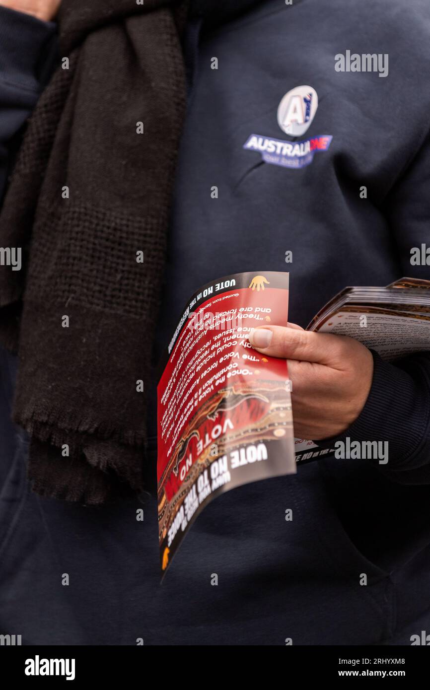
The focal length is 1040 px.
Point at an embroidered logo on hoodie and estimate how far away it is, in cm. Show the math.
Position in the image: (293, 126)
Edge pixels: (275, 164), (313, 88)
Size in pixels = sqrt((313 - 275)^2 + (164 - 88)^2) = 85 px
Physical size: about 7.1 cm
Depth = focal length * physical size / size in pixels = 1040 * 7.1 / 85 = 86.9 cm
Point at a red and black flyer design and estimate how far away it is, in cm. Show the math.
Position in the image: (221, 401)
Edge pixels: (164, 571), (250, 273)
Size in pixels = sqrt((250 - 164)^2 + (571 - 273)^2) = 310 px
Physical size: about 21.1 cm
Depth = focal length * physical size / size in pixels = 1040 * 21.1 / 310 = 70.8 cm
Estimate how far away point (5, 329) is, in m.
0.935
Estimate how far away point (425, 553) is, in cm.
95.8
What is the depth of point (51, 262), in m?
0.879
